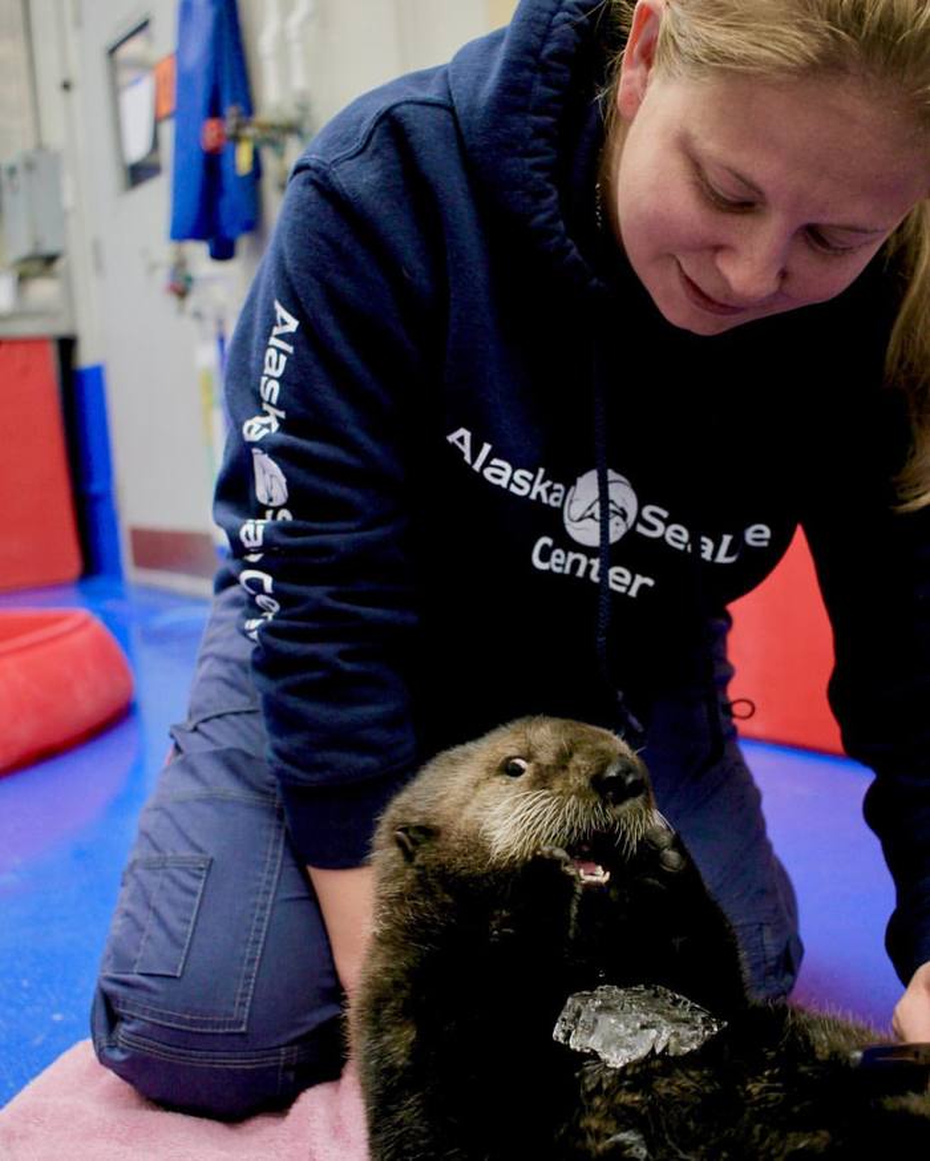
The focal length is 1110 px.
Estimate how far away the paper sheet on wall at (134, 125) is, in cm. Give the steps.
Edges: (136, 78), (138, 164)
Real span: about 35.0 cm
Apparent span = sqrt((138 - 136)^2 + (164 - 78)^2) = 86 px
Distance from the camera = focal length * real span / apparent span = 1110 * 35.0 / 86 = 451.7 cm
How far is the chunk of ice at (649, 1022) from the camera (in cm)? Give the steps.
Edges: (554, 1027), (723, 1027)
Real span: about 12.0 cm
Apparent span = 723 - 554 = 169 px
Distance from the camera = focal length * real span / apparent span = 1110 * 12.0 / 169 = 78.8 cm
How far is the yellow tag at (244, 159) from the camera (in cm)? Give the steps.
Edges: (244, 137), (244, 176)
Real span: about 12.0 cm
Apparent span = 176 - 137 = 39 px
Distance from the camera = focal length * real span / apparent span = 1110 * 12.0 / 39 = 341.5 cm
